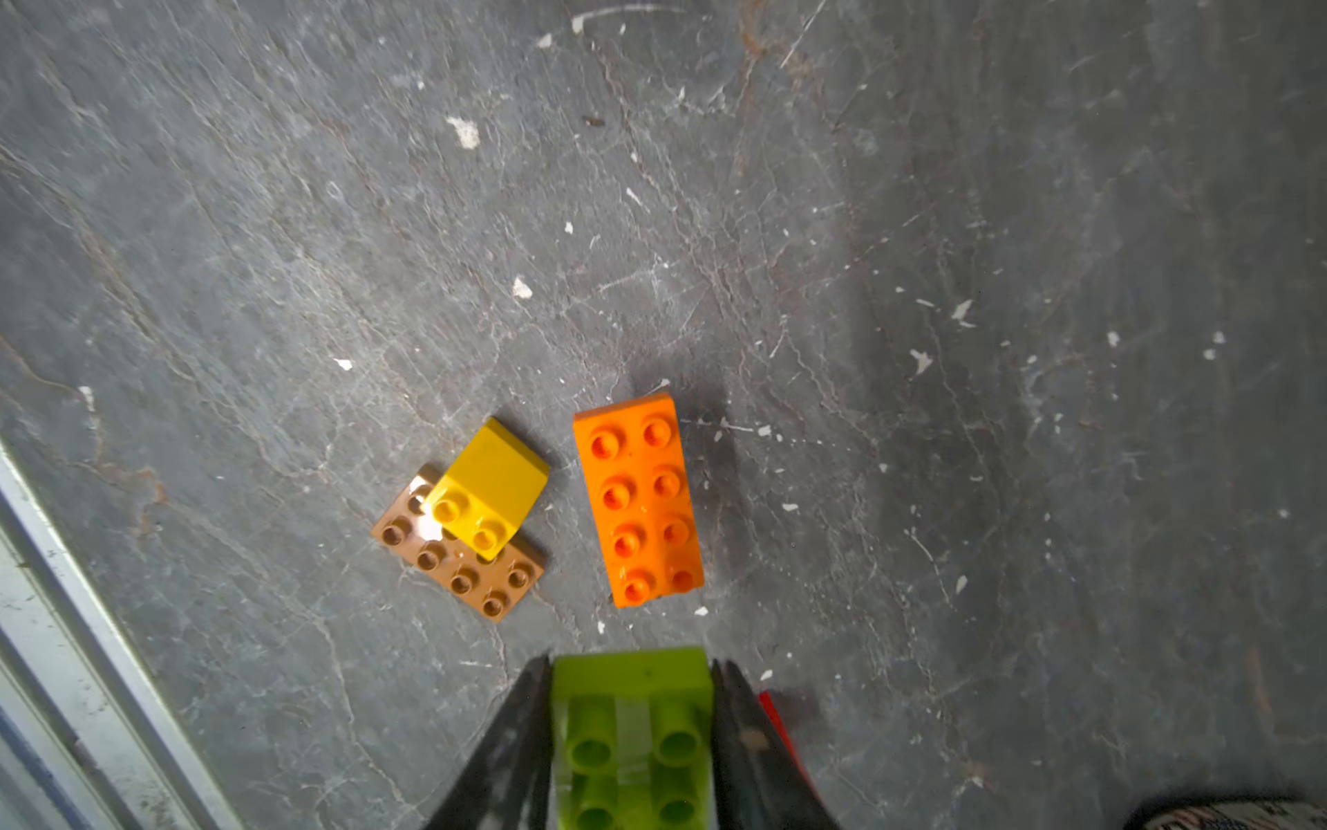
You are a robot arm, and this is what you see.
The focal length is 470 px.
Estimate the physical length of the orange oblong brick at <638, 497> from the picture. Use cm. Best guess, 6cm.
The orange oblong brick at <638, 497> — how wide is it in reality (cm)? Best guess: 3cm.
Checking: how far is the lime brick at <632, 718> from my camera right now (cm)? 8cm or so.
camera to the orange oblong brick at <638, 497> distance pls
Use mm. Close to 147mm.
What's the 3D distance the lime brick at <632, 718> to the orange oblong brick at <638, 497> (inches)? approx 3in
